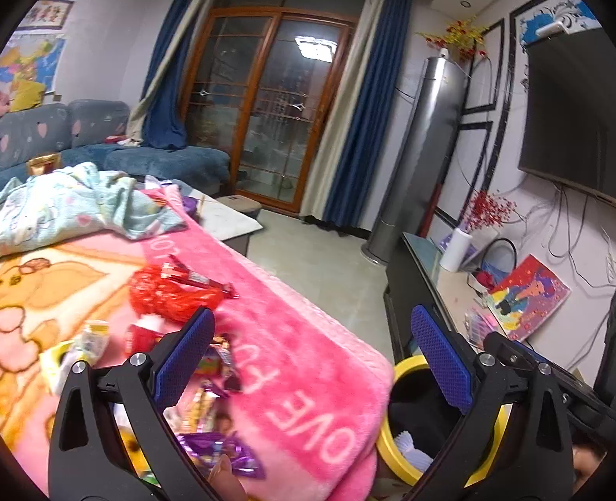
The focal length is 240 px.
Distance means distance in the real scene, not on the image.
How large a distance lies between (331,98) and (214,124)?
1294 mm

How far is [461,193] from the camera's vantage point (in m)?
1.444

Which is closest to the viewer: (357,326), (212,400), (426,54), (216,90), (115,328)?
(212,400)

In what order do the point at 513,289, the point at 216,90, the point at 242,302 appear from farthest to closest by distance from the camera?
the point at 216,90 > the point at 513,289 > the point at 242,302

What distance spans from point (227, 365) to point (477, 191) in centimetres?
163.0

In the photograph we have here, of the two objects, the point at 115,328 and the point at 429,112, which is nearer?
the point at 115,328

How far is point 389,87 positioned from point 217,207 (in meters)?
1.749

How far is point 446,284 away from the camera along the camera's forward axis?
0.878 m

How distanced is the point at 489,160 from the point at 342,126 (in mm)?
1208

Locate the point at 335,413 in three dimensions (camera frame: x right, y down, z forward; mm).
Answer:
(29, 174, 215)

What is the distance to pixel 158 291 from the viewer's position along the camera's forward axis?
0.251m

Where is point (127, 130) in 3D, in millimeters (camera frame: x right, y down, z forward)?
(-1817, -1183, 1706)

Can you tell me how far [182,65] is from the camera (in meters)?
1.763

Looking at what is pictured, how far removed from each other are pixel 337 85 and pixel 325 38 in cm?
59.9

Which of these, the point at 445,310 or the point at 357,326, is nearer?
the point at 445,310

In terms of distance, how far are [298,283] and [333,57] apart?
7.128 feet

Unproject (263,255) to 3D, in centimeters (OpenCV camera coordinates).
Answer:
(-30.2, 3.1, 161.7)

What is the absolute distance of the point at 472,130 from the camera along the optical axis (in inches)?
53.41

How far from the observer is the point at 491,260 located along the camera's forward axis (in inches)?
37.81

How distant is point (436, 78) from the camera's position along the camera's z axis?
1312 mm

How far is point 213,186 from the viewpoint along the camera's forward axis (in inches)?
82.58

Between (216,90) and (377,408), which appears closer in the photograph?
(377,408)

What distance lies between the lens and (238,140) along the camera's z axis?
7.429 ft
